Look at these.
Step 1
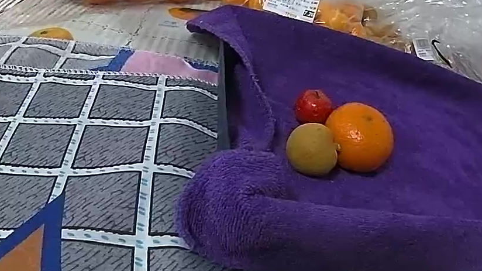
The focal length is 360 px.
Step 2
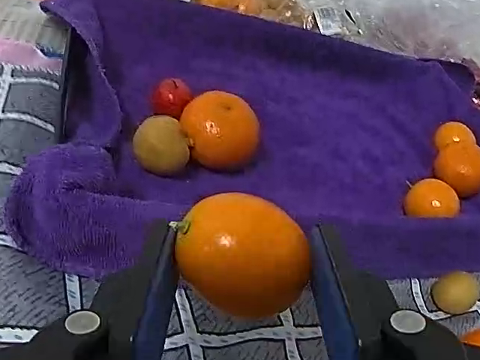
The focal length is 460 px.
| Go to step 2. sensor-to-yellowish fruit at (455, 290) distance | 20 cm |
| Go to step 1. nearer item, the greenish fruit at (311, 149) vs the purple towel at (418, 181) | The greenish fruit |
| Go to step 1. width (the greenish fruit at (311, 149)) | 3 cm |
